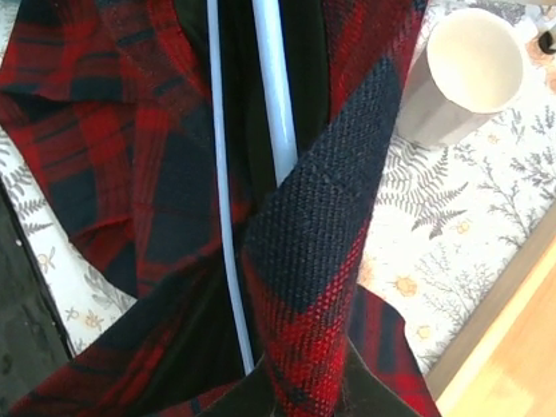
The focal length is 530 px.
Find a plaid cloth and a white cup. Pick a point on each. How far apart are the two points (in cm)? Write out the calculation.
Plaid cloth: at (111, 116), depth: about 36.2 cm
White cup: at (468, 74), depth: about 39.4 cm
Gap across the image: about 26.0 cm
Depth gap = 39.4 - 36.2 = 3.2 cm
Distance = sqrt(gap across the image^2 + depth gap^2) = sqrt(26.0^2 + 3.2^2) = 26.2 cm
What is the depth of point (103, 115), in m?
0.363
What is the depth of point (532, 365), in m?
0.491
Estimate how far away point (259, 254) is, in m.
0.084
